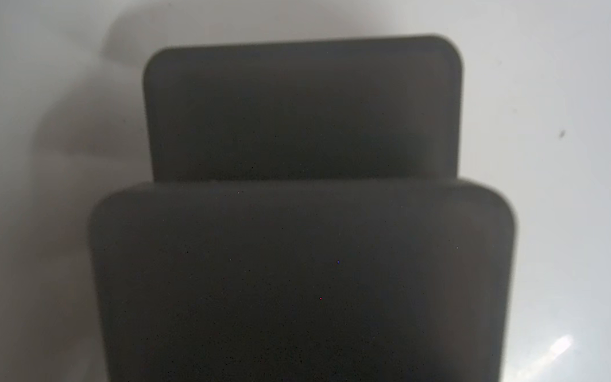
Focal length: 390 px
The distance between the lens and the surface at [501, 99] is 11 centimetres.
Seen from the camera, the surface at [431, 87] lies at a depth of 8 centimetres.
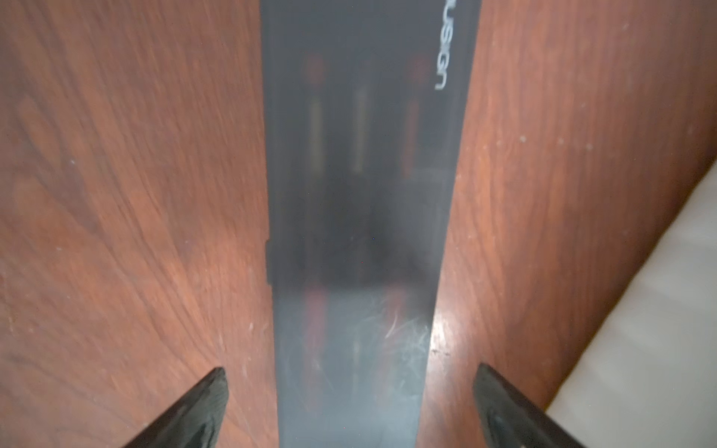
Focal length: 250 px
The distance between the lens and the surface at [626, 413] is 10 centimetres.
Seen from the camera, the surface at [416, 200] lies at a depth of 9 centimetres.
